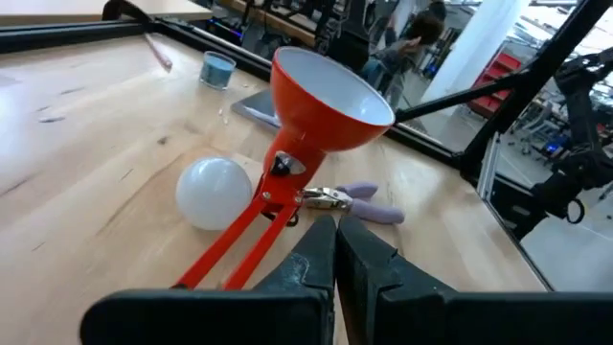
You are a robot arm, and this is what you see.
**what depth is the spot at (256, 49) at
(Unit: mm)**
2095 mm.

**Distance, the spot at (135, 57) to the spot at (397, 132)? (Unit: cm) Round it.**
51 cm.

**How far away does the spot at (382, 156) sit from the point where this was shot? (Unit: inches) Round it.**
22 in.

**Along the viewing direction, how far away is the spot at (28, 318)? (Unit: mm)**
155 mm.

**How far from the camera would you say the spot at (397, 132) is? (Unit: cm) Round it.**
68 cm.

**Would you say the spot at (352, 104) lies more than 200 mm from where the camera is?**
Yes.

